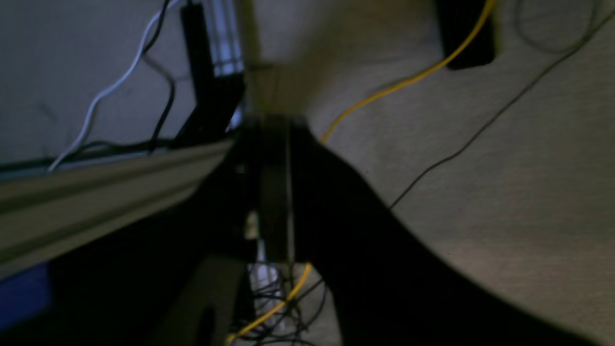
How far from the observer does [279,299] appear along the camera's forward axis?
0.817m

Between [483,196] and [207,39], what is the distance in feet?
2.259

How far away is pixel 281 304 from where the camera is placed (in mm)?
819

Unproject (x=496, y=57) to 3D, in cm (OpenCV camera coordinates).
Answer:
(37.0, -22.7, 70.0)

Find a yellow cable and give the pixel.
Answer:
(418, 77)

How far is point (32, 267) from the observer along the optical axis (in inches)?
9.72

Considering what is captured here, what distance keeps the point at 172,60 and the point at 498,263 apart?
33.44 inches

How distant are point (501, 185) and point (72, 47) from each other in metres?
1.044

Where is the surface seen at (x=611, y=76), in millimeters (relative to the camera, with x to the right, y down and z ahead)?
(568, -181, 679)

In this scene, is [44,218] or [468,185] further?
[468,185]

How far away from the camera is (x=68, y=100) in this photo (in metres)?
0.849

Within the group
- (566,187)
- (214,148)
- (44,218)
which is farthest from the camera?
(566,187)

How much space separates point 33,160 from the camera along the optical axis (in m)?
0.892

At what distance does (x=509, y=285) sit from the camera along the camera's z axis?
769 mm

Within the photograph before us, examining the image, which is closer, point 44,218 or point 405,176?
point 44,218

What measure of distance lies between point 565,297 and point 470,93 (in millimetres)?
458

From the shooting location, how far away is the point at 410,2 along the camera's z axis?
702 millimetres

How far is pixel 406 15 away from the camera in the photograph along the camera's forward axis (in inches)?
27.86
